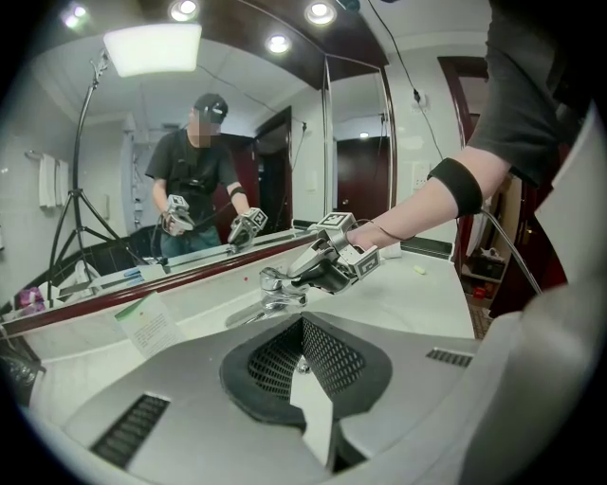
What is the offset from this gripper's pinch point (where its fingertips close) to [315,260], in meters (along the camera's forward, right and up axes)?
(0.169, 0.021, 0.014)

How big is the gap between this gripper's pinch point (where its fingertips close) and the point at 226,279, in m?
0.331

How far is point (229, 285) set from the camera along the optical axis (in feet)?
1.204

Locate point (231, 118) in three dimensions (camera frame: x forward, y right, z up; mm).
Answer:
(1304, -815, 1447)

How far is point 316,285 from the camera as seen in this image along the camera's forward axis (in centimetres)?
29.8

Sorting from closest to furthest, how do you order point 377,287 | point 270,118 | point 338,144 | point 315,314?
1. point 315,314
2. point 377,287
3. point 338,144
4. point 270,118

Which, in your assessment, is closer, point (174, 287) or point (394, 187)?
point (174, 287)

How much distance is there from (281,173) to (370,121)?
898 mm

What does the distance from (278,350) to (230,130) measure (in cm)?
208.0

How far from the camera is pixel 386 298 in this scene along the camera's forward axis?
378mm

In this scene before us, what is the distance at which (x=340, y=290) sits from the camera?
28.2 centimetres

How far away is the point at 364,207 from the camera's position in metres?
0.912

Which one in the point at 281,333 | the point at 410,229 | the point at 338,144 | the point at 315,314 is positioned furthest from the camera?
the point at 338,144

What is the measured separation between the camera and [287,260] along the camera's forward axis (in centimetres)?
51.8

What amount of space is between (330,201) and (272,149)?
0.906m

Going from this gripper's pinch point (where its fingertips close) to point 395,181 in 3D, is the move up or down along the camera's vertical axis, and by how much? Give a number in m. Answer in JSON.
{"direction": "up", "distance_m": 0.378}

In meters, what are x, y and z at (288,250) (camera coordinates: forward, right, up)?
(0.509, -0.042, -0.038)

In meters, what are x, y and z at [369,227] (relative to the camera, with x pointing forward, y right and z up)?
(0.283, 0.145, 0.025)

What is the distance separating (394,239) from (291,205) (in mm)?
1111

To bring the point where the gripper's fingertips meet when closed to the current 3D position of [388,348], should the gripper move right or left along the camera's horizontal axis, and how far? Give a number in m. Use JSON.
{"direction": "right", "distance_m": 0.035}

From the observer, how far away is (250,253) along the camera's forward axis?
0.407m

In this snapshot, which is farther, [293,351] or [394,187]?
[394,187]

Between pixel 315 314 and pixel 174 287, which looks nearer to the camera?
pixel 315 314

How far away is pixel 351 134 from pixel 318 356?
45.58 inches

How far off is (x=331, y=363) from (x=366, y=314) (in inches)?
13.10

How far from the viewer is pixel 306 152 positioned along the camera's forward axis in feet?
3.385

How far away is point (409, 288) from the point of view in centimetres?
40.8
